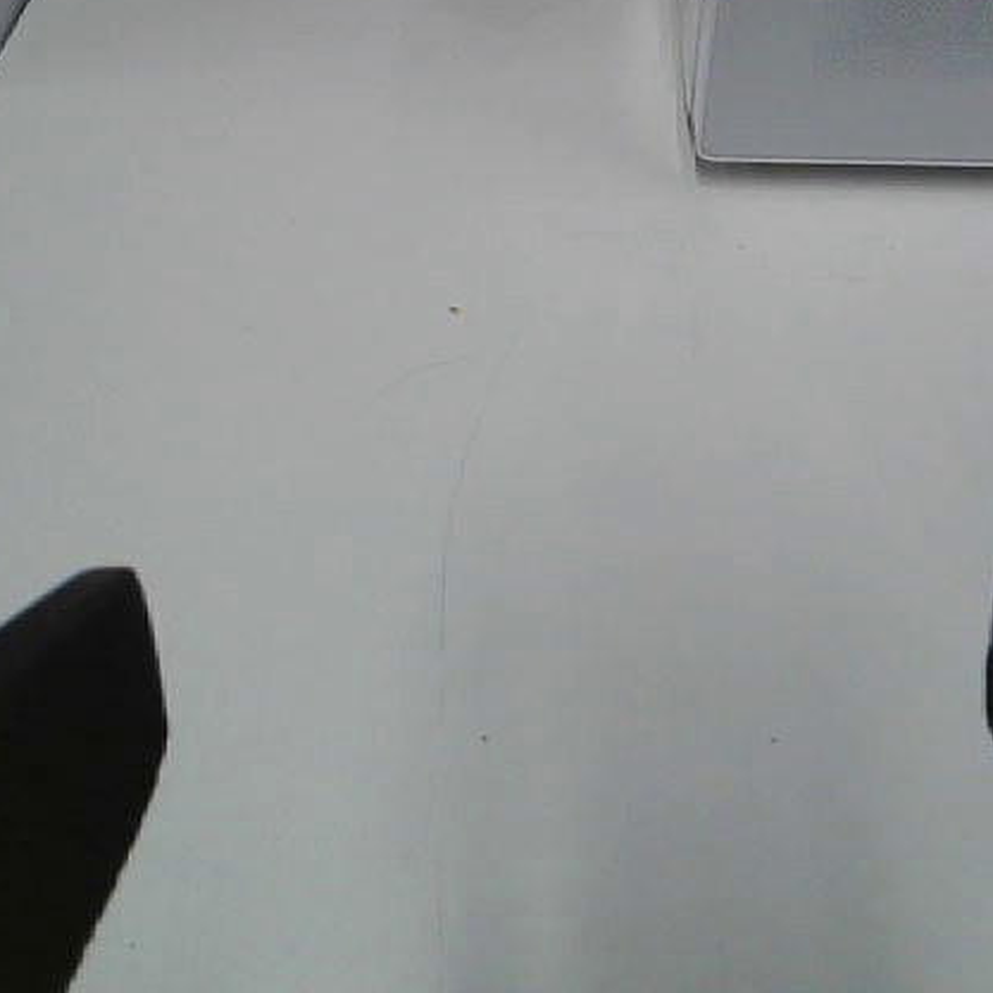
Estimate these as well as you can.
1. To aim at the microwave located at (896, 5), where should the TCP go, across and up or down? Tell me briefly.
I'd say 0.131 metres right and 0.041 metres up.
2. gripper pushed 0.2 metres where it points... still short of the microwave located at (896, 5)? (Y/N)
Y.
